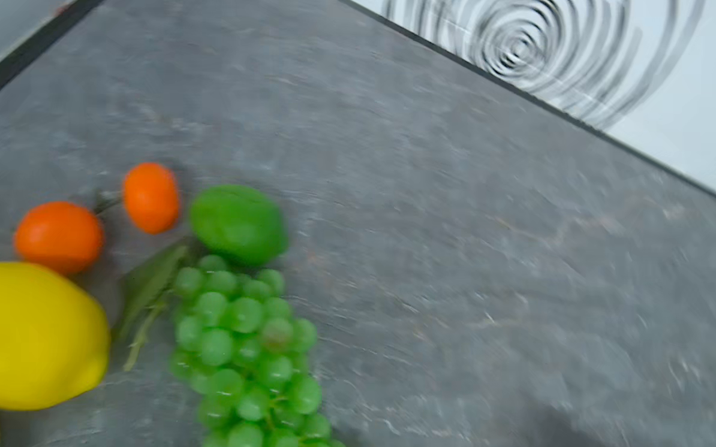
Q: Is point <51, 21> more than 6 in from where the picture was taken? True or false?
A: True.
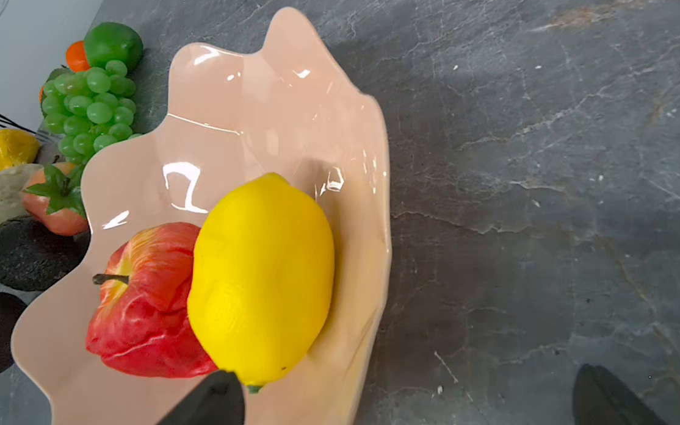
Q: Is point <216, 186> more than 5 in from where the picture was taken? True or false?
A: True.
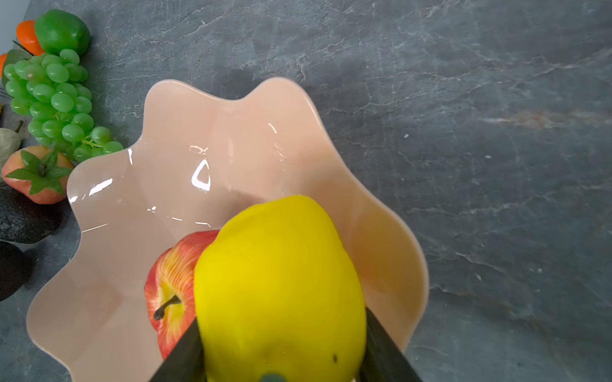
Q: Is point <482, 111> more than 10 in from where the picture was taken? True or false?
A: False.
